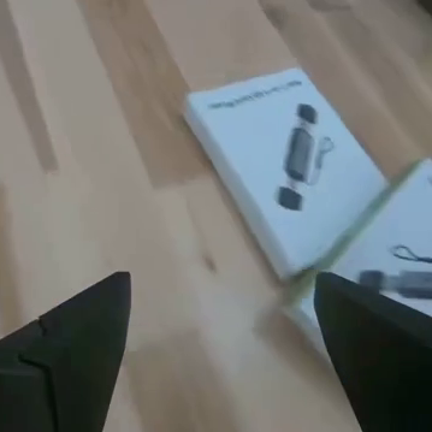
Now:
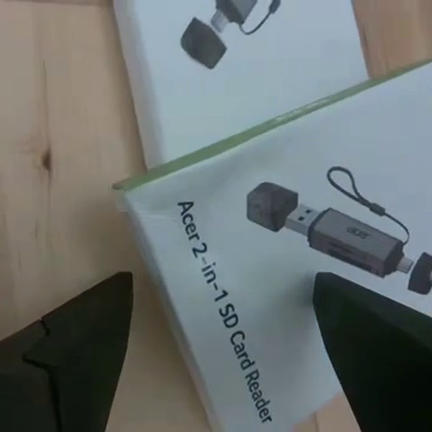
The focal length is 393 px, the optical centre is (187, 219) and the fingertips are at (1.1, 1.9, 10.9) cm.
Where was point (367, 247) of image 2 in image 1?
out of view
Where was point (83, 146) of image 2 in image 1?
[230, 256]
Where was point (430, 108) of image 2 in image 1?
out of view
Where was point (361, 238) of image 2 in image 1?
out of view
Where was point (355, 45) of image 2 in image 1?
[372, 168]
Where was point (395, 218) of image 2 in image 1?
out of view
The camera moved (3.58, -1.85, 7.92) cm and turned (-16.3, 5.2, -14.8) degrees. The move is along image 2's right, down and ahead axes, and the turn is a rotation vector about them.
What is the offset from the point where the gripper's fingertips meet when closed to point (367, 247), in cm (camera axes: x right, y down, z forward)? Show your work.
Same point in image 1: out of view, so can't triangulate
Estimated depth ~ 11.1 cm
Right of the camera = (x - centre x) * depth / focal length = (367 - 187) * 11.1 / 393 = 5.1 cm
Down from the camera = (y - centre y) * depth / focal length = (247 - 219) * 11.1 / 393 = 0.8 cm
Offset = (right, down, depth) - fingertips = (5.1, 0.8, 11.1) - (1.1, 1.9, 10.9) = (4.0, -1.1, 0.2) cm
Would closing now pinch that exact spot? maybe
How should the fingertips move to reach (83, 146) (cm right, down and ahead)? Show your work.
Same point in image 1: (230, 256)
Lens distortion: small
With the camera's turn undone = (230, 256) rotated by (16.3, -5.2, 14.8) degrees = (198, 150)
Shift in x = 198 - 83 = 115 px
Pixels from centre = 198 - 187 = 11 px
Depth = (focal length * move right - pixels from centre * move ahead) / shift = (393 * 3.58 - 11 * 7.92) / 115 = (1406.94 - 87.12) / 115 = 1319.82 / 115 = 11.5 cm
Right of the camera = (x - centre x) * depth / focal length = (83 - 187) * 11.5 / 393 = -3.0 cm
Down from the camera = (y - centre y) * depth / focal length = (146 - 219) * 11.5 / 393 = -2.1 cm
Offset = (right, down, depth) - fingertips = (-3.0, -2.1, 11.5) - (1.1, 1.9, 10.9) = (-4.1, -4.0, 0.6) cm
Would closing now pinch that exact spot? no
